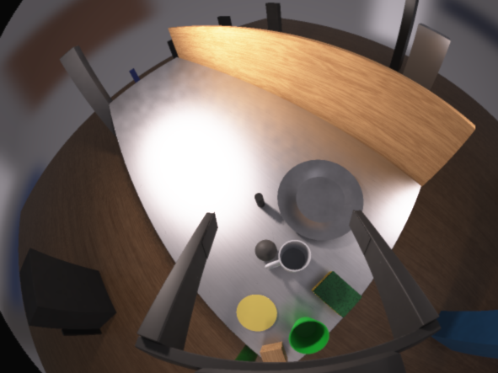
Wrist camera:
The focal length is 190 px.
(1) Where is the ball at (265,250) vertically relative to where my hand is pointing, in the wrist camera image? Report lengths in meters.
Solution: down 0.257
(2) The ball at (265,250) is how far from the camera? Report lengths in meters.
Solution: 0.426
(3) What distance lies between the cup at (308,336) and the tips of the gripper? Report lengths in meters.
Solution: 0.434
